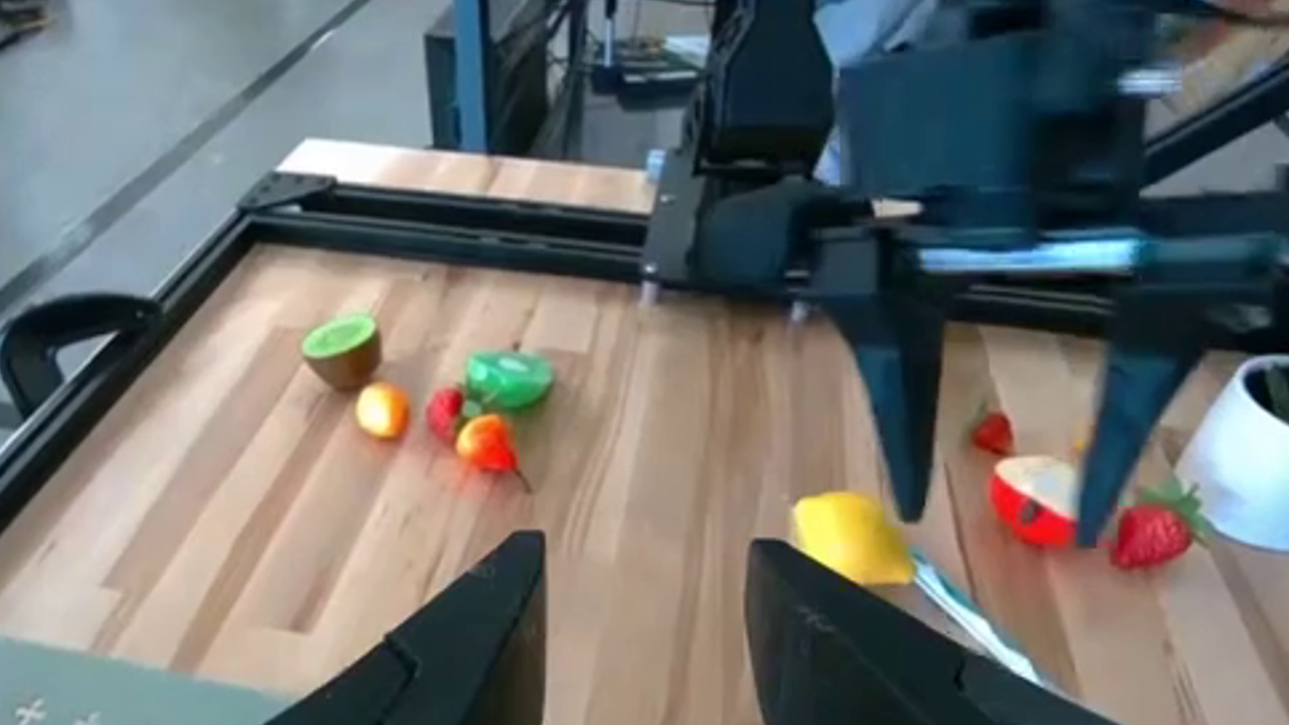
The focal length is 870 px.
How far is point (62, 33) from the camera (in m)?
3.59
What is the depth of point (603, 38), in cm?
275.6
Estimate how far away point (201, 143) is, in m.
2.85
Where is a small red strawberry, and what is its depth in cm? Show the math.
Location: (1159, 525)
Edges: (1116, 535), (1199, 516)
Size in the image = √((1199 − 1116)² + (535 − 516)²) = 85 px
Physical size ≈ 4.2 cm
Depth = focal length × physical size ÷ size in the image = 870 × 4.2 ÷ 85 = 43.0 cm
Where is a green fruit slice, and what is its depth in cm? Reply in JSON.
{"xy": [351, 327], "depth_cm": 53.7}
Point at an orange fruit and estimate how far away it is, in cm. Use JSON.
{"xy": [381, 407], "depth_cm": 50.2}
